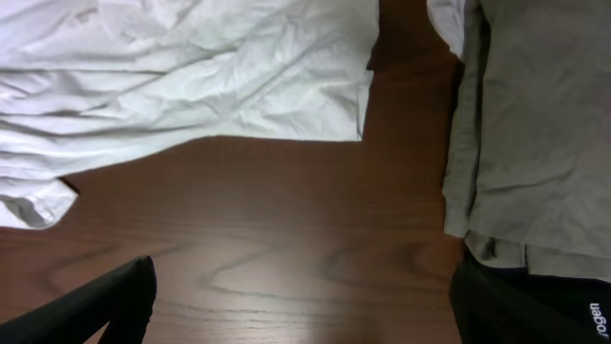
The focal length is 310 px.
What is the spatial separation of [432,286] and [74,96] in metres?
0.469

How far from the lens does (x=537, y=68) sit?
0.295 m

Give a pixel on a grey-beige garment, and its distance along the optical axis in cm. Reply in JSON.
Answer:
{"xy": [543, 114], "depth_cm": 29.4}

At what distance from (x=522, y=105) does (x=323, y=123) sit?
0.649ft

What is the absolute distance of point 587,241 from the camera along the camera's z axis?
0.283 metres

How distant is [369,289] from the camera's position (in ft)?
1.178

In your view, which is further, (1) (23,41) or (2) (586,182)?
(1) (23,41)

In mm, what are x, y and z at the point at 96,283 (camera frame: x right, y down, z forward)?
(-48, 26, 72)

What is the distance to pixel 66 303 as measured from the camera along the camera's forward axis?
0.062 m

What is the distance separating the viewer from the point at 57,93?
35.6 cm

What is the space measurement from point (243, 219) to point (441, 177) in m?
0.233

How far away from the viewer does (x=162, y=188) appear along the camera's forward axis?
0.359 metres

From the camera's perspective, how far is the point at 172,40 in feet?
1.166

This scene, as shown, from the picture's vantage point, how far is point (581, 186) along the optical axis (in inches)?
11.23

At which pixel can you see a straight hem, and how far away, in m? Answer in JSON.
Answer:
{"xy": [361, 129], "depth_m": 0.355}

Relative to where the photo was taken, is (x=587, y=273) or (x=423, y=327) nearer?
(x=587, y=273)

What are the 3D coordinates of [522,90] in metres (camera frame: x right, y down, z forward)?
(0.213, -0.078, 0.297)

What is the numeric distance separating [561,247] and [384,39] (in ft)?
0.905

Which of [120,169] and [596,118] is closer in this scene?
[596,118]
